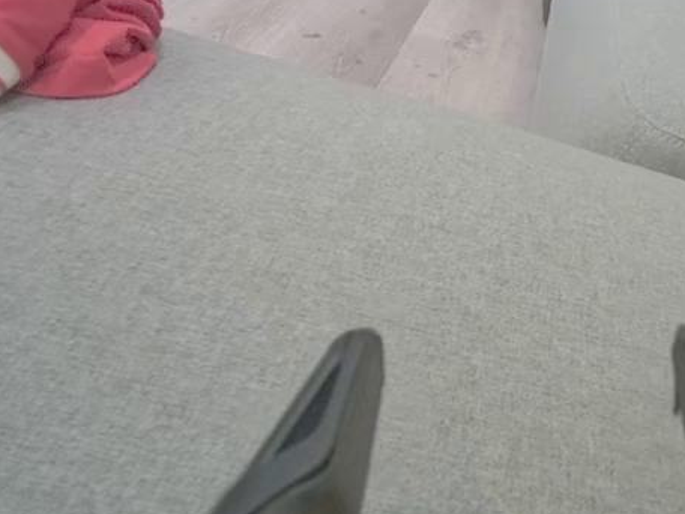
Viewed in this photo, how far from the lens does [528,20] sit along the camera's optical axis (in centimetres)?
170.7

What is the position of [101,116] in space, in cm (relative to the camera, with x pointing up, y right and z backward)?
(5.7, -9.6, -33.7)

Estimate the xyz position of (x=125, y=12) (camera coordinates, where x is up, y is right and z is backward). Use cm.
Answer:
(11.2, -9.6, -37.5)

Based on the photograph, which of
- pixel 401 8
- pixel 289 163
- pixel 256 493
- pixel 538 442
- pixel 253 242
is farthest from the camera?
pixel 401 8

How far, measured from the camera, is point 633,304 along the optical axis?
0.272 m

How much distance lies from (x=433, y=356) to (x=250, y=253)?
75mm

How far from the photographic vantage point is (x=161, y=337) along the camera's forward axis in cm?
23.3

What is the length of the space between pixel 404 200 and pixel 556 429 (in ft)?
0.418

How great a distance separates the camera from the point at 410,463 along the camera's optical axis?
205 millimetres

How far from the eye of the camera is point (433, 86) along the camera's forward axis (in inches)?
52.02

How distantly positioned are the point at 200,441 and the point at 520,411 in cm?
9.2

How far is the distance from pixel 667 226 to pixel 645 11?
51.3 cm

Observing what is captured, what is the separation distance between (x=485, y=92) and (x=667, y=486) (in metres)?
1.211

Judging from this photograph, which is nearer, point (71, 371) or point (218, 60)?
point (71, 371)

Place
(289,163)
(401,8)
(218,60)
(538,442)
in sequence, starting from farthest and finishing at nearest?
(401,8) > (218,60) > (289,163) > (538,442)

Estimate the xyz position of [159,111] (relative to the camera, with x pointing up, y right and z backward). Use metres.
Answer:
(0.062, -0.076, -0.348)

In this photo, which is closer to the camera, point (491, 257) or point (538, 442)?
point (538, 442)

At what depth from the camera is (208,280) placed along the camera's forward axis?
0.256 meters

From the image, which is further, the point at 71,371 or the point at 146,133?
the point at 146,133

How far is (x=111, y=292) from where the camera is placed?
0.247 m

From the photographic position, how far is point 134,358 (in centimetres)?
22.6

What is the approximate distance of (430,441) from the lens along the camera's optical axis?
211 millimetres

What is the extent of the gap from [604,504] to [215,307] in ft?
0.439
